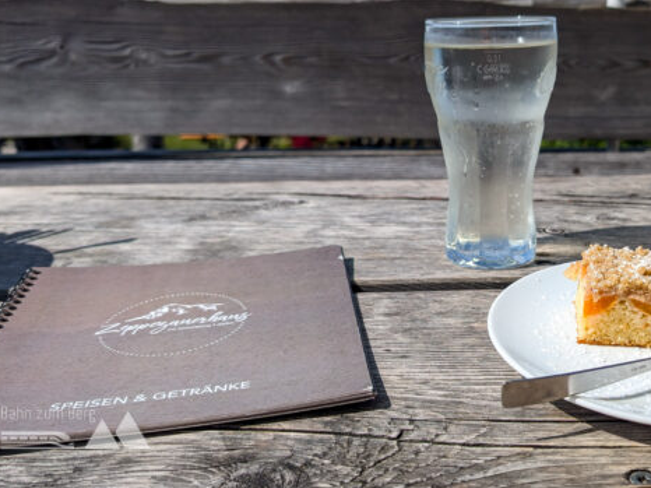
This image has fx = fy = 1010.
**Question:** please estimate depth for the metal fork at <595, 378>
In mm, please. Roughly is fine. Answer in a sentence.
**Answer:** I'd say 451 millimetres.

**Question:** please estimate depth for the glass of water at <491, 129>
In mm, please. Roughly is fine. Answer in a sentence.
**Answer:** I'd say 676 millimetres.

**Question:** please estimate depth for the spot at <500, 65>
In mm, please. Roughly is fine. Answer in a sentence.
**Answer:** I'd say 650 millimetres.

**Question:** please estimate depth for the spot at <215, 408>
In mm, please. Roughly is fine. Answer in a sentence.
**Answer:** I'd say 460 millimetres.

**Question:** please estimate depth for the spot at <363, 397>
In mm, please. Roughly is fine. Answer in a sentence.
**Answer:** I'd say 470 millimetres.

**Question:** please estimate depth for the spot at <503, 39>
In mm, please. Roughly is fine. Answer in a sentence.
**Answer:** I'd say 640 millimetres.

